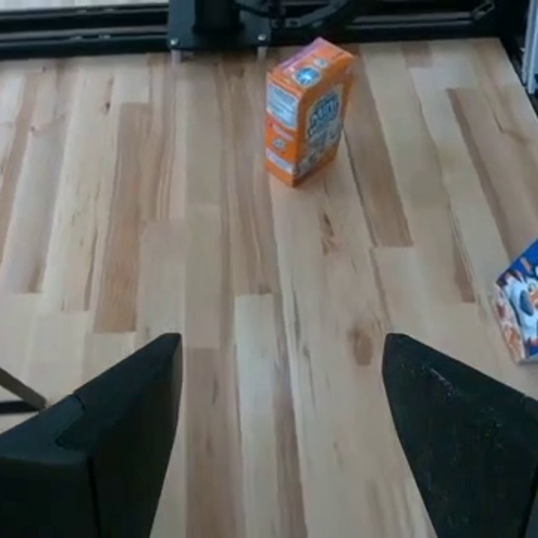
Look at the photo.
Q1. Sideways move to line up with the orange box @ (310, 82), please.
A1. Roughly 4cm to the right for the orange box.

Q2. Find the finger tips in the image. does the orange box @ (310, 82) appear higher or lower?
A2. The orange box @ (310, 82) is higher in the image.

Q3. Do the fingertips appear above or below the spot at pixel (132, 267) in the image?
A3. In the image, the fingertips are below the spot at pixel (132, 267).

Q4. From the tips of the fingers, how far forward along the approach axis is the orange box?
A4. Estimated 34cm.

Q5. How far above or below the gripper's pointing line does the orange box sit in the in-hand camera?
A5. Estimate: 7cm up.

